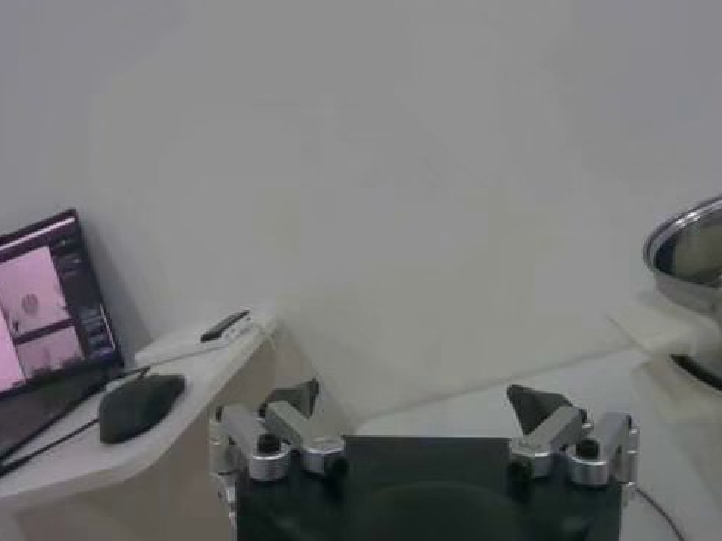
(1) Point column 577, row 219 and point column 193, row 259: which of them is farther from the lens? Reply in plain English.
Solution: Point column 193, row 259 is the farther one.
(2) What's the spatial distance between point column 583, row 252 and point column 419, row 385 (mm)? Reply in plain English.
Solution: Best guess: 304 mm.
(3) Quick one: point column 5, row 477 or point column 419, row 385, which is farther out from the camera? Reply in plain English.
Solution: point column 419, row 385
(4) For this image, is point column 583, row 252 less than 1400 mm away from the camera?
Solution: yes
(5) Point column 72, row 271 vs point column 615, row 225: is the first one nearer the camera?
Solution: no
(6) How far off is point column 577, row 219 from point column 72, row 271 (mm)? Reply in plain English.
Solution: Somewhere around 736 mm.
